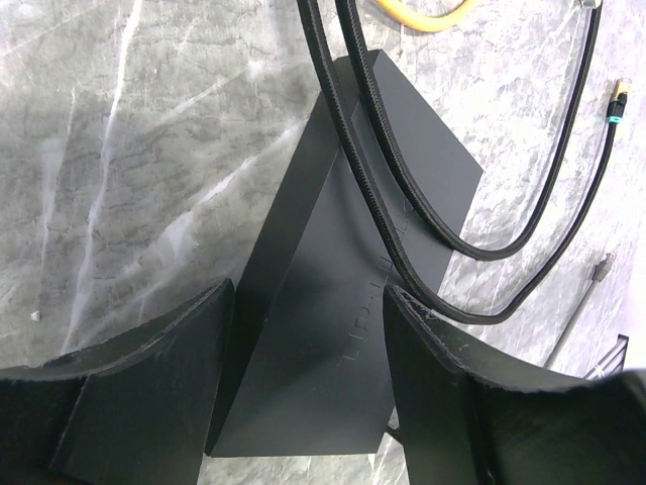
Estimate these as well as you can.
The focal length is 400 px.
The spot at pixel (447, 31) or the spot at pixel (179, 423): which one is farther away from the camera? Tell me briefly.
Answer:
The spot at pixel (447, 31), by depth.
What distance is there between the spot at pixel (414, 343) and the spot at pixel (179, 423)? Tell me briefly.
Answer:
The distance is about 6.3 cm.
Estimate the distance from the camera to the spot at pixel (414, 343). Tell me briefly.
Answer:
It's roughly 9.8 cm from the lens.
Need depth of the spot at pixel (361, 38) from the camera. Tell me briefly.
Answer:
Roughly 14.0 cm.
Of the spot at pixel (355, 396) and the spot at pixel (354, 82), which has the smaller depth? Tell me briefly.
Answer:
Looks like the spot at pixel (354, 82).
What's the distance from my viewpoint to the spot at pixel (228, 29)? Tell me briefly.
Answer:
Its depth is about 13.4 cm.
